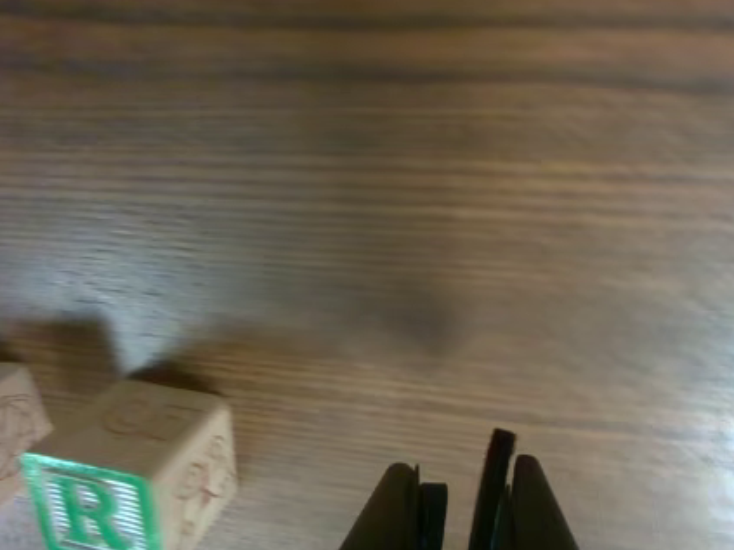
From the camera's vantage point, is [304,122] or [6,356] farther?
[6,356]

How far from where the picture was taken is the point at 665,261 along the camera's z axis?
100 millimetres

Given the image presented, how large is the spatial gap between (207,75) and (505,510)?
95 millimetres

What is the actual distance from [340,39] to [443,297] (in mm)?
53

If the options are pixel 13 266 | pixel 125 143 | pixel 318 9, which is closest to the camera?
pixel 318 9

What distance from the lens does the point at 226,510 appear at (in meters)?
0.155

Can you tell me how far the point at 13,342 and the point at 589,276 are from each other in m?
0.144

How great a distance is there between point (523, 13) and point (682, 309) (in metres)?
0.062

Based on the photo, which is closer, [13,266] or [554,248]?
[554,248]

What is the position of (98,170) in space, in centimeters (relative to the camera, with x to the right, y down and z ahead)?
(-5.8, -2.3, 12.9)

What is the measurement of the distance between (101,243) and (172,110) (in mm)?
38

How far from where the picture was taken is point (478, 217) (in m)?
0.107

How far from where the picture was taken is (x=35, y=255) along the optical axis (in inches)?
5.59

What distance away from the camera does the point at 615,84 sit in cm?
9.3

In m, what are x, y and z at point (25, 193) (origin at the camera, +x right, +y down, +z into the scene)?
(-0.077, -0.018, 0.136)

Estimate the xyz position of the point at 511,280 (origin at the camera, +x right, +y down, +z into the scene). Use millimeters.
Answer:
(29, 1, 110)

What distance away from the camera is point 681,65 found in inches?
3.49

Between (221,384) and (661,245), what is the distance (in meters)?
0.103

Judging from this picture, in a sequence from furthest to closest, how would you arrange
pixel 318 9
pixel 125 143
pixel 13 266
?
pixel 13 266, pixel 125 143, pixel 318 9

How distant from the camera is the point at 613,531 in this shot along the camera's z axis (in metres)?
0.123

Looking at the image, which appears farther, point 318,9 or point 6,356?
point 6,356

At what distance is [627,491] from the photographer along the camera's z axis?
11.8 centimetres

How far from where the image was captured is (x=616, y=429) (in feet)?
0.373
